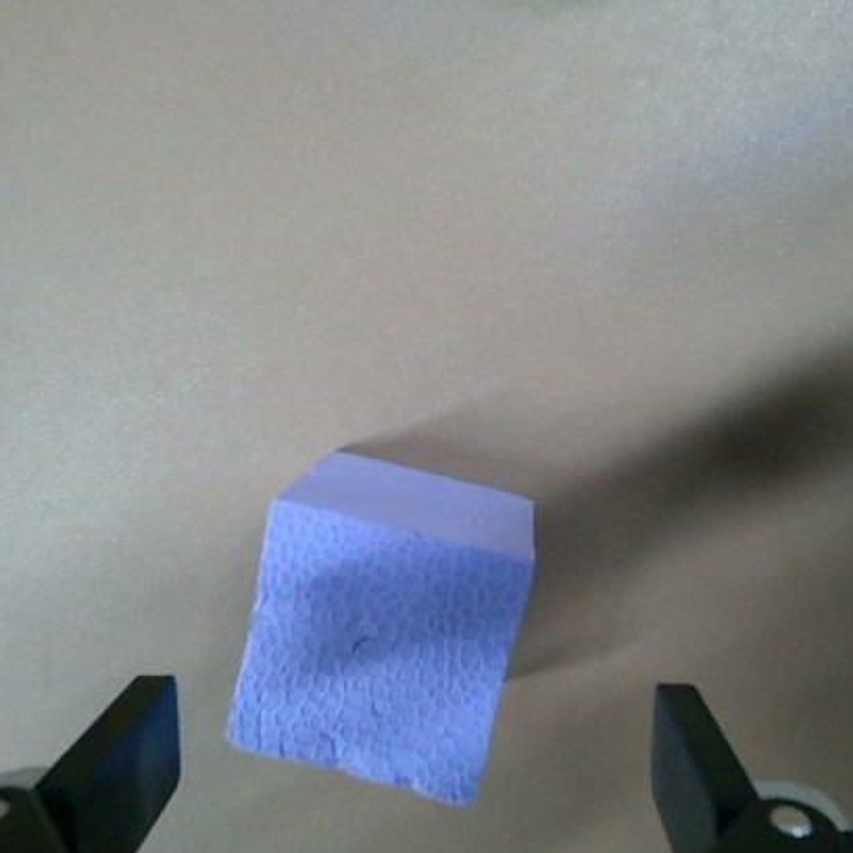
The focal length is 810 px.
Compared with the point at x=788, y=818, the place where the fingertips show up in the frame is higher.
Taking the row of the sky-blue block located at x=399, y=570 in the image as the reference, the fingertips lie below it.
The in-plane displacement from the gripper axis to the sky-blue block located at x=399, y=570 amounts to 0.4 cm to the left and 3.0 cm up.
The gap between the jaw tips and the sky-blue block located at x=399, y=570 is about 3.1 cm.
